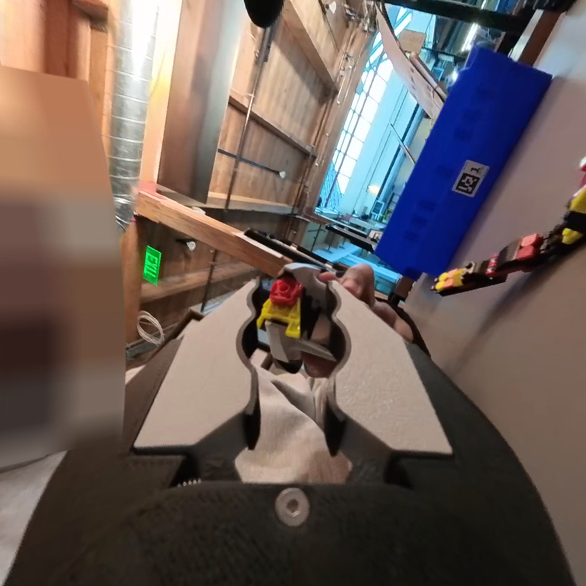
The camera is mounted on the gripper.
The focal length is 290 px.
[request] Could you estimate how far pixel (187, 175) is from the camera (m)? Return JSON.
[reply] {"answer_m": 2.50}
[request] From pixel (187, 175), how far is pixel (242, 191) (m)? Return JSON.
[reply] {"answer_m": 2.46}
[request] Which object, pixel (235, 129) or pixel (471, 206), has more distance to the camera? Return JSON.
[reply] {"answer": "pixel (235, 129)"}
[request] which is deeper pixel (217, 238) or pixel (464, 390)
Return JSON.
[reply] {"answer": "pixel (217, 238)"}
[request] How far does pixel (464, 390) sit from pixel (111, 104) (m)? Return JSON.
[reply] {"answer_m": 2.45}
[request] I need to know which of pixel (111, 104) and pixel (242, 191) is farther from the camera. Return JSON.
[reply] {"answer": "pixel (242, 191)"}
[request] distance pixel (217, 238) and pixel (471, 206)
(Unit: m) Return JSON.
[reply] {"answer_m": 2.07}
